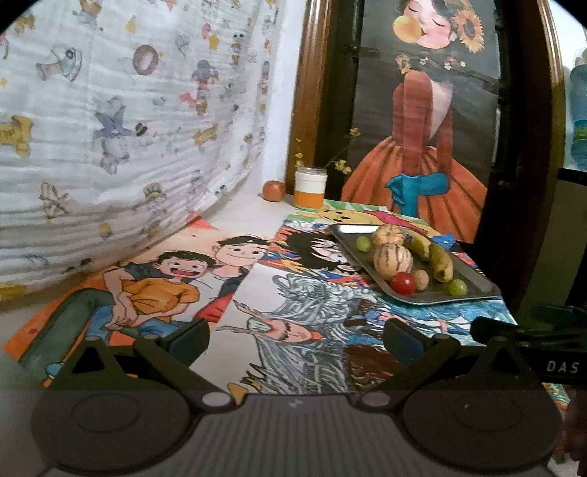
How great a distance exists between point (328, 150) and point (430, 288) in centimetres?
74.9

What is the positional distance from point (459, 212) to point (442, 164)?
20.5 centimetres

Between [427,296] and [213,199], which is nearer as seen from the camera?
[427,296]

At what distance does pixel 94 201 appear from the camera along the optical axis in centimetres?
19.0

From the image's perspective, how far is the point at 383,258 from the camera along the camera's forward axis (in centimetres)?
32.6

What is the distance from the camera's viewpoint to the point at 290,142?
2.472ft

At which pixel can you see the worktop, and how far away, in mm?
(242,217), 553 mm

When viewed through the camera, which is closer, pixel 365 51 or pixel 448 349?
pixel 448 349

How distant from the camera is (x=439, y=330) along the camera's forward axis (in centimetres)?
24.8

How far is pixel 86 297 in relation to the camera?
197 mm

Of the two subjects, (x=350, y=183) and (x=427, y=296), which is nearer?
(x=427, y=296)

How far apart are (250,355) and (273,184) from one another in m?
0.600

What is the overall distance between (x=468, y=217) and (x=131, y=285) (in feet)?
3.716

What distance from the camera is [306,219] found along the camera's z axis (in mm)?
605

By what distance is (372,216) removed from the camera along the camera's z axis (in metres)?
0.700

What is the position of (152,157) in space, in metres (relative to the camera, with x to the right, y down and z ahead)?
(-0.159, -0.107, 0.260)

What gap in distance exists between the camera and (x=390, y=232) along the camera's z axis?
0.425 m

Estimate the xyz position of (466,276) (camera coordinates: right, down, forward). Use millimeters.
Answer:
(276, 35, 378)
